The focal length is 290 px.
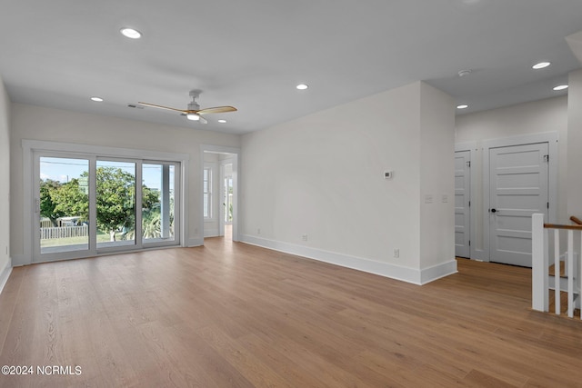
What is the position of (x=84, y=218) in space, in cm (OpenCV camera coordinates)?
(-407, 48, 568)

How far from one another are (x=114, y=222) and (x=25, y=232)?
4.52 ft

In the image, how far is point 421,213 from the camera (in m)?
4.05

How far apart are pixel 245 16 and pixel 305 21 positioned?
529 mm

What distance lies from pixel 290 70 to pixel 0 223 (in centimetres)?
437

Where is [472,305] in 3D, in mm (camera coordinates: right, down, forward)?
(2021, 1246, 3221)

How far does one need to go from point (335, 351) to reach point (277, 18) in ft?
9.38

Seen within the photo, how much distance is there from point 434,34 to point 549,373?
2944mm

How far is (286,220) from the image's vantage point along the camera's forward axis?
6.30 m

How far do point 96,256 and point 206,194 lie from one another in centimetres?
345

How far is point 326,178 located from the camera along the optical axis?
17.7 ft

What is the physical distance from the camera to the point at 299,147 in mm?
5973

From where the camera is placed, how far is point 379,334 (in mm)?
2557

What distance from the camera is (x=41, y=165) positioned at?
5.31 meters

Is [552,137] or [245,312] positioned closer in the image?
[245,312]

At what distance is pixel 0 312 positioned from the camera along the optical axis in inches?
119

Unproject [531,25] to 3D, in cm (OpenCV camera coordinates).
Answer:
(223, -156, 268)

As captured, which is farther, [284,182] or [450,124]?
[284,182]

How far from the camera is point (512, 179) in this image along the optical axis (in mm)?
5145

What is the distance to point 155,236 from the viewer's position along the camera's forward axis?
662 centimetres

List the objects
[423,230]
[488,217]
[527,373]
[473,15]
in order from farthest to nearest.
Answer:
[488,217] → [423,230] → [473,15] → [527,373]

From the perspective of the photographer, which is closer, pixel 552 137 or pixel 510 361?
pixel 510 361

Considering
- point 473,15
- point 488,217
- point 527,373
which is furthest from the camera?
point 488,217
